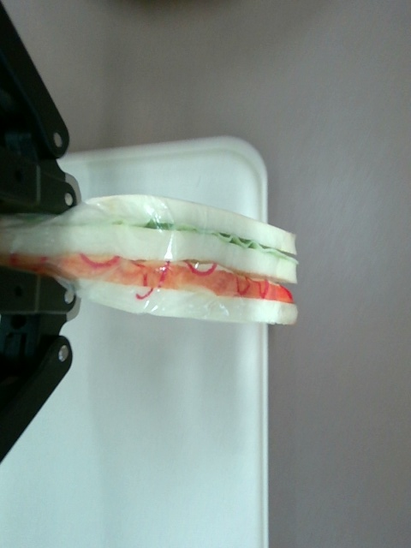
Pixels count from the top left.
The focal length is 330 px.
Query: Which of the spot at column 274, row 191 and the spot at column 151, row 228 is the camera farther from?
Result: My answer is the spot at column 274, row 191.
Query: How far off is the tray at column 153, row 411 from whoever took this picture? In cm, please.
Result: Looks like 26.5cm.
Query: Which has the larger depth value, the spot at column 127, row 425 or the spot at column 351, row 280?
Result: Probably the spot at column 127, row 425.
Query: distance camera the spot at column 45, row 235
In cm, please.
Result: That's 10.8cm.
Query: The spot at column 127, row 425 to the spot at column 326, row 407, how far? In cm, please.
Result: I'd say 15.7cm.
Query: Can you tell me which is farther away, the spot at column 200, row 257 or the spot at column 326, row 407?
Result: The farther one is the spot at column 326, row 407.
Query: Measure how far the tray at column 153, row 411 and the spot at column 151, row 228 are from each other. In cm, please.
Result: It's about 19.3cm.
